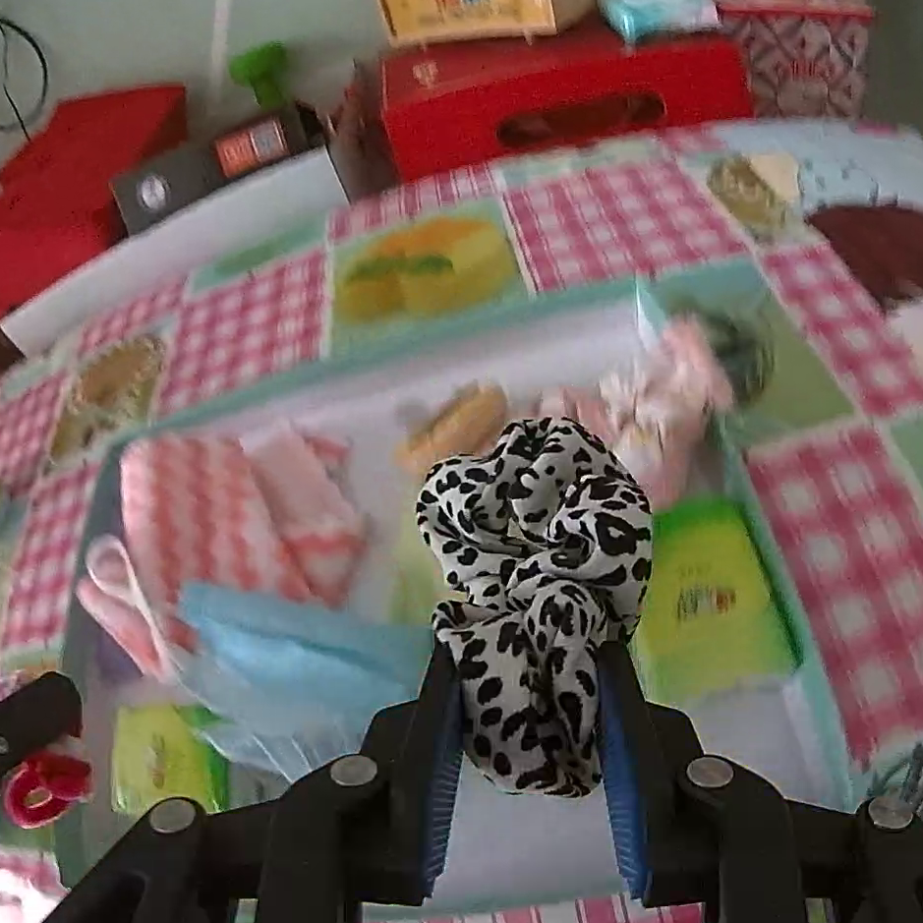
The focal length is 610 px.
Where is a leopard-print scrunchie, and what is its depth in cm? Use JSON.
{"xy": [542, 531], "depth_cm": 14.0}
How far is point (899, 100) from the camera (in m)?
0.650
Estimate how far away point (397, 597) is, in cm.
21.9
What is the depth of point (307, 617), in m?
0.179
